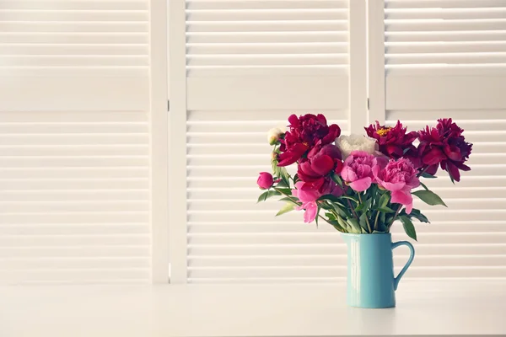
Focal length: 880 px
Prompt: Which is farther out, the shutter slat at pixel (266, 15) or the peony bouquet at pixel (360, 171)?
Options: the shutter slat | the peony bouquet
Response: the shutter slat

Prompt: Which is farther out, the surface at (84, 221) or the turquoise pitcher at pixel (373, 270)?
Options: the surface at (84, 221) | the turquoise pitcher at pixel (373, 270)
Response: the surface at (84, 221)

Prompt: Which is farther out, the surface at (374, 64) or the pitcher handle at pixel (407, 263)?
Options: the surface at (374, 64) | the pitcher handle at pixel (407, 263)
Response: the surface at (374, 64)

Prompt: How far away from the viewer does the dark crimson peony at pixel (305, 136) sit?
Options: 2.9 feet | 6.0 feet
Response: 6.0 feet

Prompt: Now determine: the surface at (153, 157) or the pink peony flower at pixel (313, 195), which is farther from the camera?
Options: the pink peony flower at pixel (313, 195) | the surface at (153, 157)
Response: the surface at (153, 157)

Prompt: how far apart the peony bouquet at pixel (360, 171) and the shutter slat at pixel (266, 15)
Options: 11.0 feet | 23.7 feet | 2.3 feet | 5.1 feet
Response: 2.3 feet

